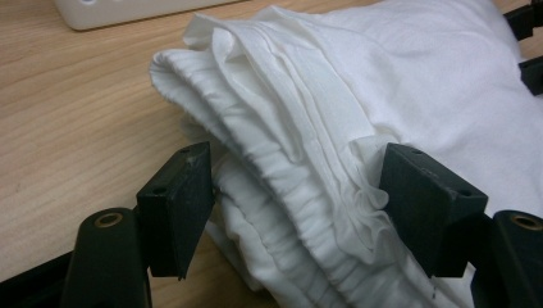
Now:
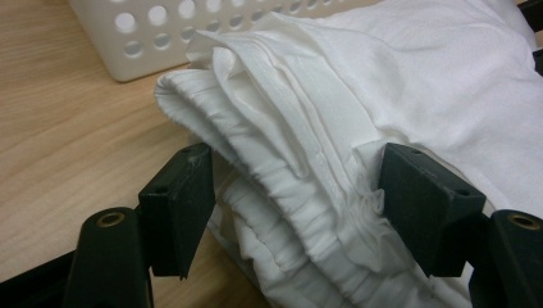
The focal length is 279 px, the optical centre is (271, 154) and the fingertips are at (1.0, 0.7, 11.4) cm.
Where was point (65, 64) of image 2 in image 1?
[20, 11]
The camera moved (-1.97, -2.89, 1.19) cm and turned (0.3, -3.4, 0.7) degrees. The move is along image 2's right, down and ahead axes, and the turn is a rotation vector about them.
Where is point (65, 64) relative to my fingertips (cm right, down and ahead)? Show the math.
Same point in image 1: (20, 11)
Lens distortion: small
With the camera's turn undone = (20, 11) rotated by (-0.3, 3.4, -0.7) degrees = (47, 23)
Parallax in y = 23 - 64 = -41 px
Pixels from centre = 23 - 154 = -131 px
Depth = (focal length * move down - pixels from centre * move ahead) / parallax = (279 * (-2.89) - (-131) * 1.19) / (-41) = (-806.31 - (-155.89)) / (-41) = -650.42 / (-41) = 15.9 cm
Right of the camera ~ -11.9 cm
Down from the camera ~ -5.2 cm
Offset = (right, down, depth) - fingertips = (-11.9, -5.2, 15.9) - (1.0, 0.7, 11.4) = (-12.9, -5.9, 4.5) cm
Is that point where the fingertips would close? no
